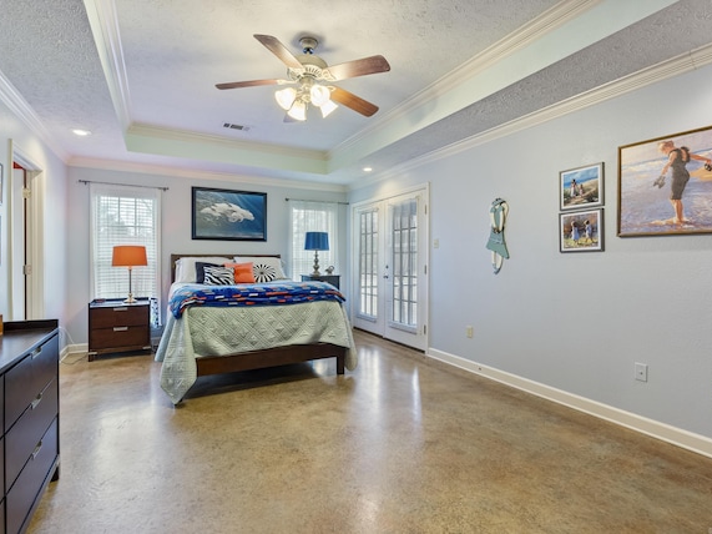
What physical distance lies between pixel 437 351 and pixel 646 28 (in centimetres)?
327

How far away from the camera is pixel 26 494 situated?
1442 mm

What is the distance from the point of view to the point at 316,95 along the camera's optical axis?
8.49 feet

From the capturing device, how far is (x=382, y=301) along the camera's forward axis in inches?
212

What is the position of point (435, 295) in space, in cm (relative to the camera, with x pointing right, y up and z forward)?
(93, -33, 438)

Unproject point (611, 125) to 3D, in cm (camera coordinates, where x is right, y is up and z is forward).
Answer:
(183, 102, 274)

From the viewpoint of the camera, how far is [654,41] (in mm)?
2163

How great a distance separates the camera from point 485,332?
376cm

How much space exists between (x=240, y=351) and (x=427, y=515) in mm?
2057

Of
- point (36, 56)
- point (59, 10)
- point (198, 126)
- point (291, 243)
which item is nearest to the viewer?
point (59, 10)

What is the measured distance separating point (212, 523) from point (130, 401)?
1.80 meters

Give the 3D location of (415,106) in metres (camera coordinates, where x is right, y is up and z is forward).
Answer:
(0.57, 1.54, 3.58)

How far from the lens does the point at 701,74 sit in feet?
7.57

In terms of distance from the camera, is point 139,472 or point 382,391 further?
point 382,391

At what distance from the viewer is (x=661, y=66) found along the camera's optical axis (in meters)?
2.42

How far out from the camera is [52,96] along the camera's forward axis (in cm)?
273

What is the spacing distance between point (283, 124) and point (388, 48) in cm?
180

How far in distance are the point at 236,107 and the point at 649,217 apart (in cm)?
358

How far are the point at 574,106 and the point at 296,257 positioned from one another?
409 centimetres

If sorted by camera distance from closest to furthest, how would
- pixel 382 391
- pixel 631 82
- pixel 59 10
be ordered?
pixel 59 10 < pixel 631 82 < pixel 382 391

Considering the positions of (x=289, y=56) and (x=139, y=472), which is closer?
(x=139, y=472)

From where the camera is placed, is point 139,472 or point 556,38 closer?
point 139,472

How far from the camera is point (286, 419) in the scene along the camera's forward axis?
265 centimetres
